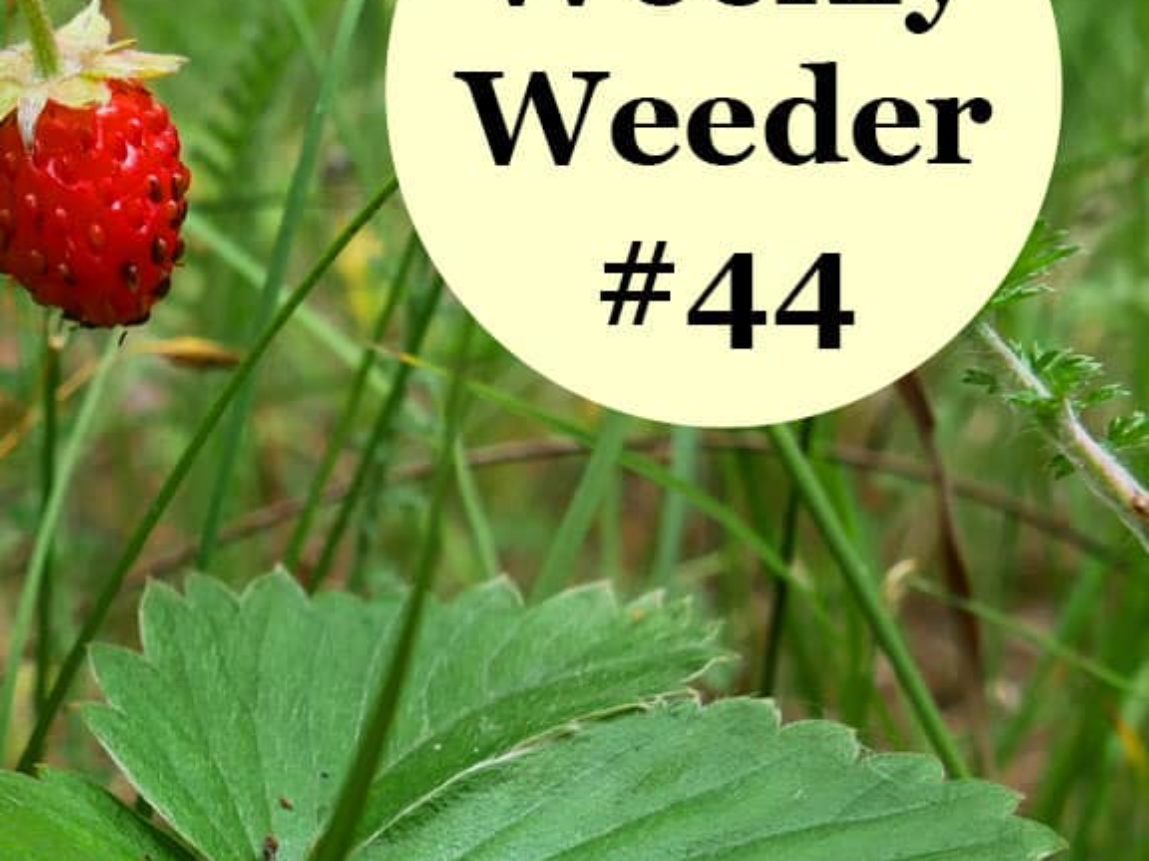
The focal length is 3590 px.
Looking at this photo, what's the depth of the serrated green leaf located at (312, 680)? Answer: about 0.164 meters
